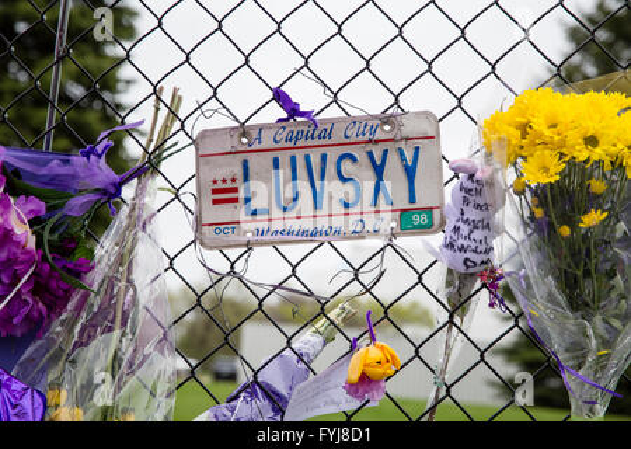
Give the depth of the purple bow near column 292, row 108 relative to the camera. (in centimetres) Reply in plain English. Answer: Measured from the camera, the purple bow near column 292, row 108 is 122.8 cm away.
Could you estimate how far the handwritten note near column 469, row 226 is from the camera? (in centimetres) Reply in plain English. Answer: The handwritten note near column 469, row 226 lies at roughly 116.7 cm from the camera.
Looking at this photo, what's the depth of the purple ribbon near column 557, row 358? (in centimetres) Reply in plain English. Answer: In this image, the depth of the purple ribbon near column 557, row 358 is roughly 111.0 cm.
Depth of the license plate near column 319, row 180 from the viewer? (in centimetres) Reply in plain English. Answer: Along the camera's viewing axis, the license plate near column 319, row 180 is 122.5 cm out.
